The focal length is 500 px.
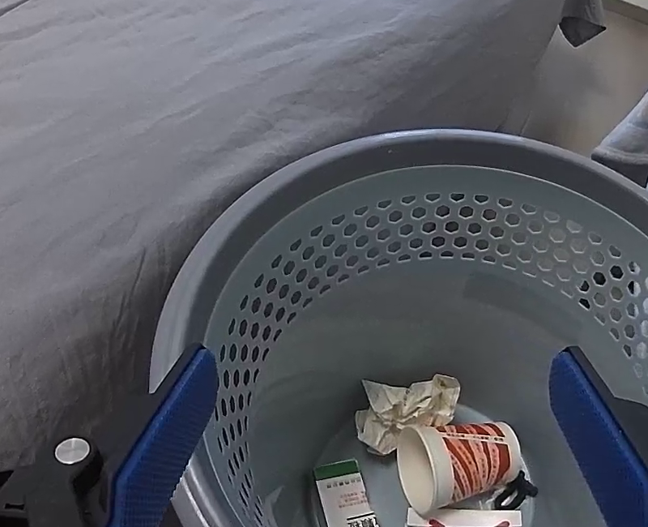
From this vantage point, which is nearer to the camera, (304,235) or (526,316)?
(304,235)

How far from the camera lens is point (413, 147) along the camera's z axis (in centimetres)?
26.0

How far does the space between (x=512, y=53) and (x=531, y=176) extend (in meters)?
0.432

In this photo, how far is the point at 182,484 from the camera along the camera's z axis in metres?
0.144

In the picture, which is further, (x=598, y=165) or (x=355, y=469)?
(x=355, y=469)

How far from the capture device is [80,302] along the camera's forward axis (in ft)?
0.657

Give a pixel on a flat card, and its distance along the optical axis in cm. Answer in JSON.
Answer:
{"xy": [466, 524], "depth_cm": 34.5}

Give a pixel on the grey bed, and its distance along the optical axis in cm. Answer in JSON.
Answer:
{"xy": [101, 66], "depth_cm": 29.8}

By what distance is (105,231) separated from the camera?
219 mm

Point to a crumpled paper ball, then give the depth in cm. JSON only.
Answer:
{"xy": [405, 403], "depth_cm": 38.3}

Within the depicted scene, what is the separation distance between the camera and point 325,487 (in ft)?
1.185

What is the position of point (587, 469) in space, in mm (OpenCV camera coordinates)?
(52, 44, 86)

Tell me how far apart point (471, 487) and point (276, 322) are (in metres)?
0.197

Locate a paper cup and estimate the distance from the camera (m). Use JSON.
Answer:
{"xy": [458, 460], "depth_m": 0.331}

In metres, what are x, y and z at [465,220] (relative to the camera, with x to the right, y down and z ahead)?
(0.086, -0.026, 0.293)

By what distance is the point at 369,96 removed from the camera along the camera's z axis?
330 mm

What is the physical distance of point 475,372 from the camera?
38.2cm

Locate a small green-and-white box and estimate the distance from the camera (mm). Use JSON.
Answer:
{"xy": [352, 512], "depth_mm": 347}

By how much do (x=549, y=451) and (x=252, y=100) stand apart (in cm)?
34.5

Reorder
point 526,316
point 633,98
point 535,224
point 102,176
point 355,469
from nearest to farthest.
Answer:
point 102,176, point 535,224, point 526,316, point 355,469, point 633,98

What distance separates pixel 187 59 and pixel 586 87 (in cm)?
126.3

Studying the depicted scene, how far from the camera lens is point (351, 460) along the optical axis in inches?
14.87
